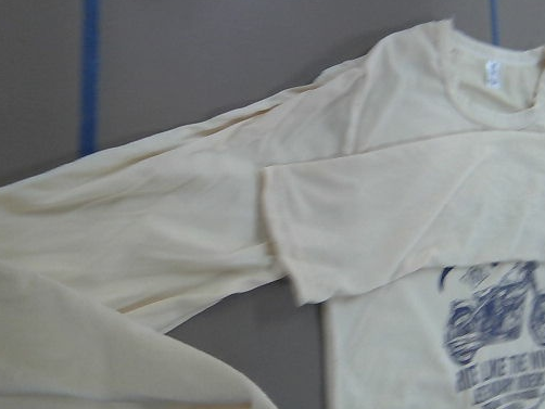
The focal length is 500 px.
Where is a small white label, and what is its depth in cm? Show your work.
Pixel: (493, 67)
Opposite edges: (493, 60), (493, 88)
Apparent size = 88 - 60 = 28 px
Real size: about 2.9 cm
Distance = focal length * real size / apparent size = 500 * 2.9 / 28 = 51.8 cm
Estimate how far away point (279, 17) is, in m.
0.380
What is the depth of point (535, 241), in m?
0.496
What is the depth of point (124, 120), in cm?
31.5
